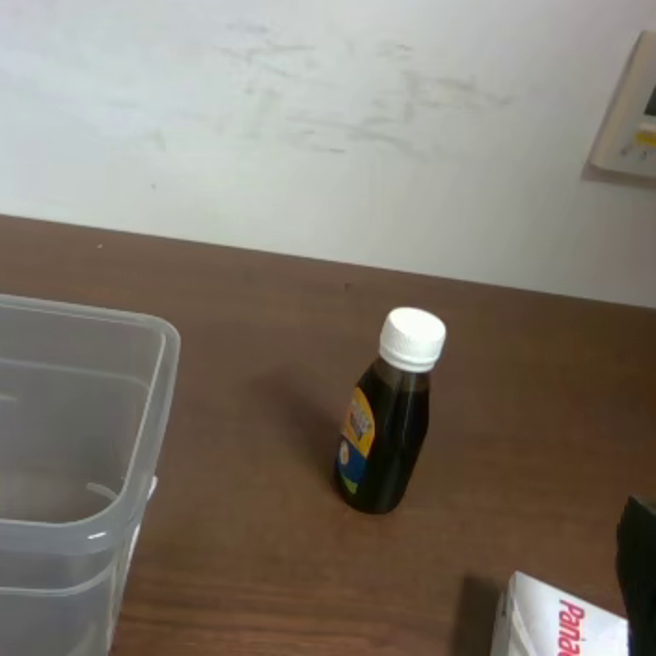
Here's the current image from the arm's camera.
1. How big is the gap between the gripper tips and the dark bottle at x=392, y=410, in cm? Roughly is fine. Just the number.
22
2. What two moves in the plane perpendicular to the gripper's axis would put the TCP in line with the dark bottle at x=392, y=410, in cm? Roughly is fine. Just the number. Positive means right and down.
6, 10
